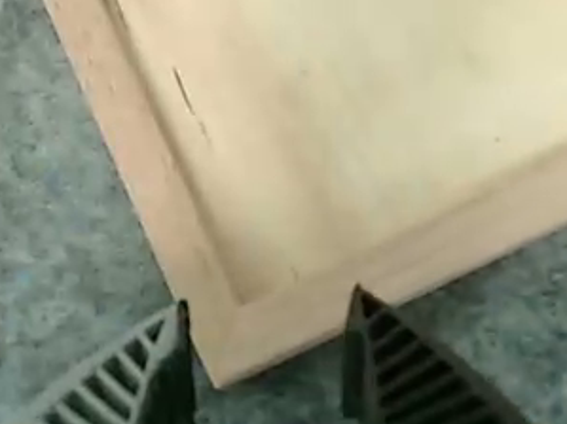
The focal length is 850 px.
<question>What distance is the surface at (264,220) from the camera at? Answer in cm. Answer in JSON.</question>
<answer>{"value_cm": 14.7}</answer>
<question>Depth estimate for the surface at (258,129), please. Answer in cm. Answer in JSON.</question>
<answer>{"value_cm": 15.0}</answer>
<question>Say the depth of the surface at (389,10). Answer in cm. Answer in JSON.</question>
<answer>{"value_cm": 15.1}</answer>
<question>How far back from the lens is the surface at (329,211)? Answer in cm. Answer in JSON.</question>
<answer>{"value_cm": 14.6}</answer>
